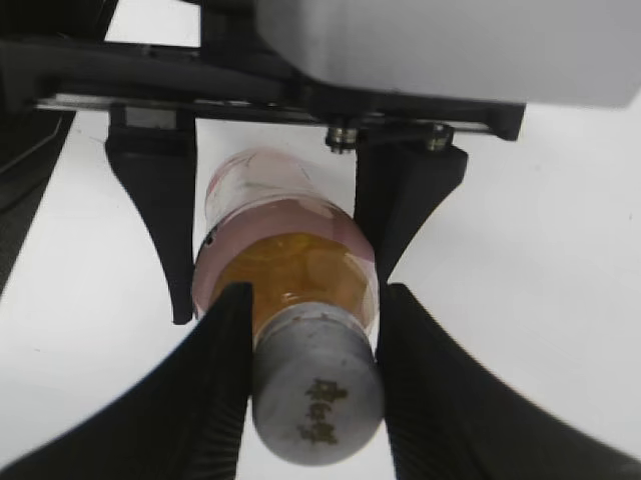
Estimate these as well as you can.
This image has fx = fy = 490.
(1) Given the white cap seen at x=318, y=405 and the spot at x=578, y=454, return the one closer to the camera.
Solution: The spot at x=578, y=454
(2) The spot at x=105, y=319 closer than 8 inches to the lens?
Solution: Nope
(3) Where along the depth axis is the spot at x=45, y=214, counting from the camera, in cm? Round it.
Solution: 29 centimeters
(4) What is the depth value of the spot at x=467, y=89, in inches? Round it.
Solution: 3 inches
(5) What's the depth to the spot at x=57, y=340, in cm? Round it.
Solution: 32 centimeters
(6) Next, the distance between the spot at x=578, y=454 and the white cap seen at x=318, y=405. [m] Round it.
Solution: 0.05 meters
